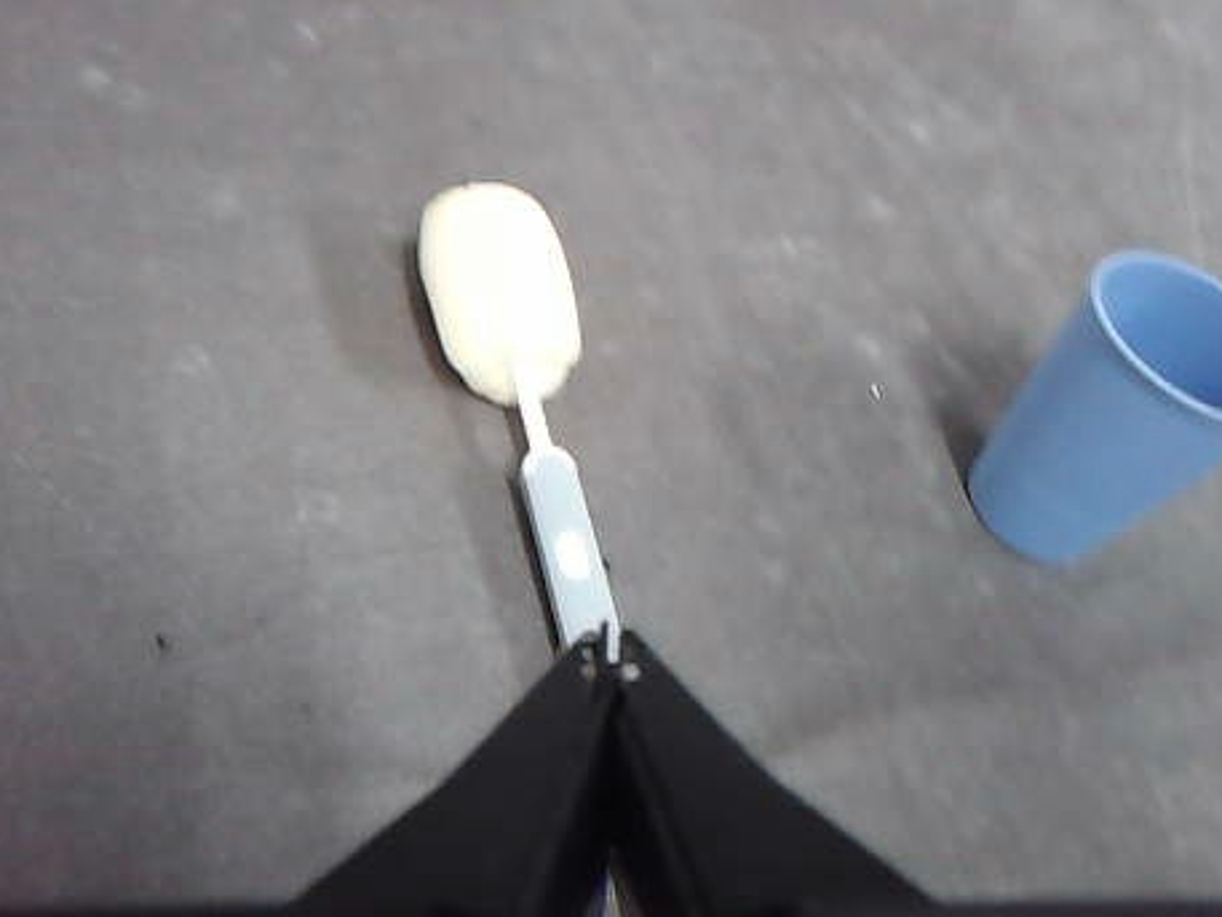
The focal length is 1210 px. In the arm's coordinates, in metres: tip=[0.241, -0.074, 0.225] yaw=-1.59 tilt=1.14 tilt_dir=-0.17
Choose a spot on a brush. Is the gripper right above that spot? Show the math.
Brush: pixel (517, 359)
Where the gripper would land: below the image
Gap right in the image ~ 0.022 m
Gap up in the image ~ 0.238 m
Image right, in the arm's axes = (cos(yaw), sin(yaw)) = (cos(-1.59), sin(-1.59)) = (-0.019, -1.000)
Image up, in the arm's axes = (-sin(yaw), cos(yaw)) = (1.000, -0.019)
Move = gap right * image right + gap up * image up = 0.022 * (-0.019, -1.000) + 0.238 * (1.000, -0.019) = (0.238, -0.027) m
New position = tip + move = (0.241, -0.074) + (0.238, -0.027) = (0.479, -0.101) m
Length of the move = sqrt(0.238**2 + (-0.027)**2) = 0.240 m
Lined up (within 0.02 m)? 0.240 >= 0.02, so no
